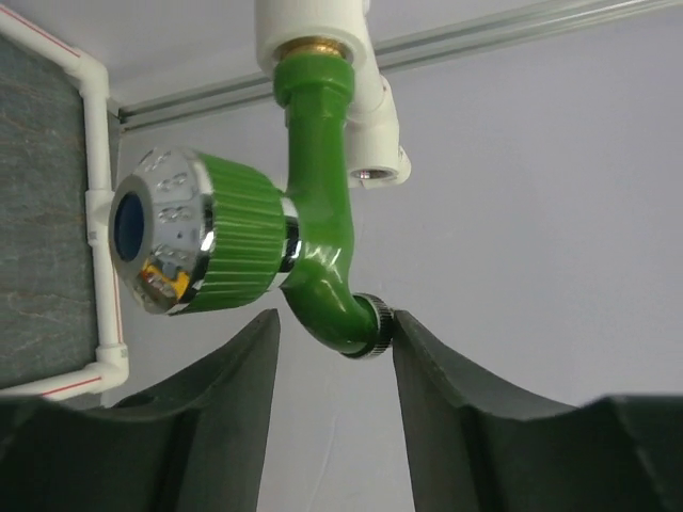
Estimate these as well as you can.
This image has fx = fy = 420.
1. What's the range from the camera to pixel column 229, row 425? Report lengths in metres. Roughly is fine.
0.08 metres
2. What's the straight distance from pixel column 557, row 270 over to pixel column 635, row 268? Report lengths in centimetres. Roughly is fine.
8 centimetres
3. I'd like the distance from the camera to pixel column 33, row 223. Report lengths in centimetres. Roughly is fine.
44 centimetres
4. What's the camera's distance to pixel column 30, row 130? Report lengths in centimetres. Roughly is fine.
45 centimetres
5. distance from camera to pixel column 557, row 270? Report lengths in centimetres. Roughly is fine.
45 centimetres
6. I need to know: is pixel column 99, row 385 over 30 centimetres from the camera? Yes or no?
yes
